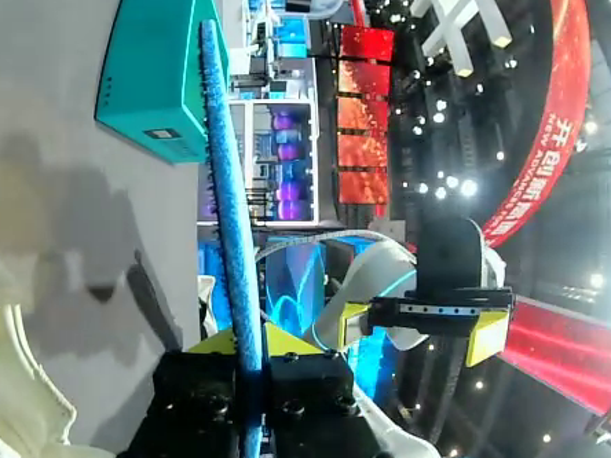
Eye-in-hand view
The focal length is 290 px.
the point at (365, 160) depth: 21.8 feet
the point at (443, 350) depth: 16.9 feet
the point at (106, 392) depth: 1.0 feet
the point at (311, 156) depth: 21.3 feet
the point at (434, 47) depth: 16.0 feet
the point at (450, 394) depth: 15.6 feet
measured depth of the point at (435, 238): 0.8 feet
